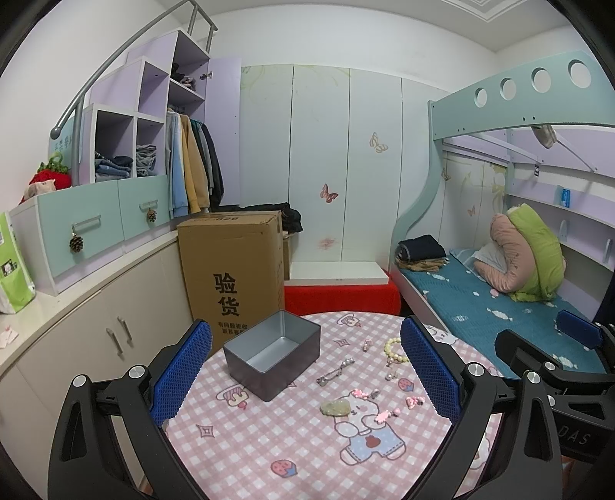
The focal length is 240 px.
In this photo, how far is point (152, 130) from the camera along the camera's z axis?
90.7 centimetres

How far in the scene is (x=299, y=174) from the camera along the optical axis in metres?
1.56

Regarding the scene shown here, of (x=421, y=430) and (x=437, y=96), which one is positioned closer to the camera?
(x=421, y=430)

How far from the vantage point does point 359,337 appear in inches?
18.11

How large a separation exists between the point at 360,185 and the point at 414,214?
472 millimetres

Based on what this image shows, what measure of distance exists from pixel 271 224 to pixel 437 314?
0.91 meters

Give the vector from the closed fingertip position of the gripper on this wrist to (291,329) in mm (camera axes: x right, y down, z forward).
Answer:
(-23, 105, 311)

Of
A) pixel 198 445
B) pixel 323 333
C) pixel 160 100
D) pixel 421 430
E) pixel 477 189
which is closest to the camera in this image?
pixel 198 445

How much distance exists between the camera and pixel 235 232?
0.94 metres

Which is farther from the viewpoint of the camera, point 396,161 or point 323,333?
point 396,161

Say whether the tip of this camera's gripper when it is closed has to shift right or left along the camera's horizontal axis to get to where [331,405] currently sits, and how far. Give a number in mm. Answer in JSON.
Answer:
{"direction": "right", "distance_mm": 40}

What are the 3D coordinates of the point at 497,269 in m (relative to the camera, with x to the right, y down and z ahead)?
(1.285, 0.084, 1.184)

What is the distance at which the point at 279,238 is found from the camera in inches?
45.44

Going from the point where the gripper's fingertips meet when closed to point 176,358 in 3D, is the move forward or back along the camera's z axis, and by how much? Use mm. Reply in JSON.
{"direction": "back", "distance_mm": 56}

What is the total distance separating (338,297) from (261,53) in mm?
1826

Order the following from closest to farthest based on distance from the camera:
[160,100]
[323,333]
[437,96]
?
[323,333] → [160,100] → [437,96]

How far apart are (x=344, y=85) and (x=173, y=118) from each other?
1150 millimetres

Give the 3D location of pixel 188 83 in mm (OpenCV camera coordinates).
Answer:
(-732, -1094, 1073)

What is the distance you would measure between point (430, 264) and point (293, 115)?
136.9 centimetres

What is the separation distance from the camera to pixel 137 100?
2.170 feet

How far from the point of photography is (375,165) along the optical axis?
153.7 cm

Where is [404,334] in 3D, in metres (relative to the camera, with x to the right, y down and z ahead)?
(0.049, 0.038, 0.105)

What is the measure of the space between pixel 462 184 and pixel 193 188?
6.249ft

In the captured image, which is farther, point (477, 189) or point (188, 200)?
point (477, 189)

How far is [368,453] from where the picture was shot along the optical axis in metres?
0.22

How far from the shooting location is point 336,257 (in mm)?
1761

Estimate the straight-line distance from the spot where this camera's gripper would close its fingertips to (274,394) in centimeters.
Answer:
25.9
